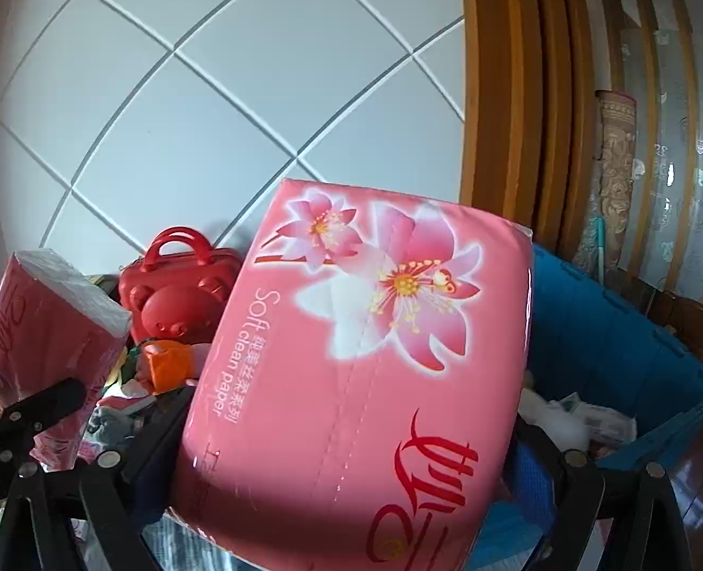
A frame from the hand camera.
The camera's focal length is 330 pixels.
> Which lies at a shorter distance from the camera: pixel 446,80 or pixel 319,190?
That's pixel 319,190.
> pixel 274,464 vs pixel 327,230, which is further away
Pixel 327,230, I'd say.
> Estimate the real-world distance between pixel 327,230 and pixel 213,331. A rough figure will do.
Around 65 centimeters.
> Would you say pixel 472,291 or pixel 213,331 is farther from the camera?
Pixel 213,331.
